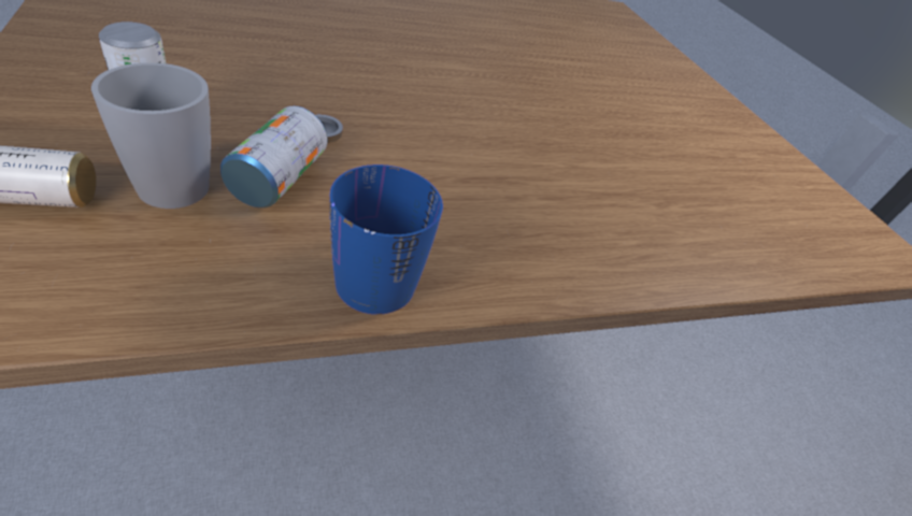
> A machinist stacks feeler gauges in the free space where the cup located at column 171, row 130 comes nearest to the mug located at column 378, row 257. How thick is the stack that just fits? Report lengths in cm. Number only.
15.4
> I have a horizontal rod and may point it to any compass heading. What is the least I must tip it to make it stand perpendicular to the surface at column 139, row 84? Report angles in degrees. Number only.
3
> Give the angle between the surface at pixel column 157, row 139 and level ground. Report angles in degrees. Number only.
86
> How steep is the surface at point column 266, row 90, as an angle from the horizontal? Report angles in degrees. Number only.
0
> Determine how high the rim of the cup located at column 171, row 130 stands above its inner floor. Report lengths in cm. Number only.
11.6
